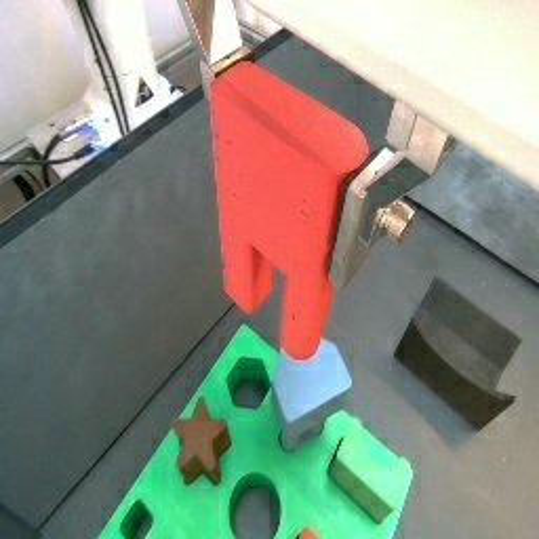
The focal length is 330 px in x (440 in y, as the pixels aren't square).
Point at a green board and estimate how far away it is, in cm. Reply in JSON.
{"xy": [302, 485], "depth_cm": 33.8}
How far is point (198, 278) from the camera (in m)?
0.463
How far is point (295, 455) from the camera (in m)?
0.352
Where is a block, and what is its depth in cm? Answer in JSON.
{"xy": [306, 394], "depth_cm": 27.8}
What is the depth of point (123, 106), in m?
0.525
